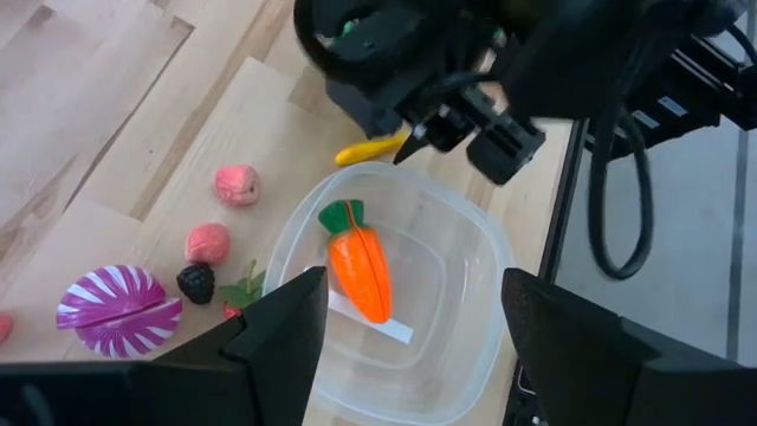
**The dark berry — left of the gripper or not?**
Yes

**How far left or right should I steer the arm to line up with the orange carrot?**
Left 0.025 metres

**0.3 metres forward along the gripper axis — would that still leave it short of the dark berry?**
No

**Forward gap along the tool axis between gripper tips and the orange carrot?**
Roughly 0.140 metres

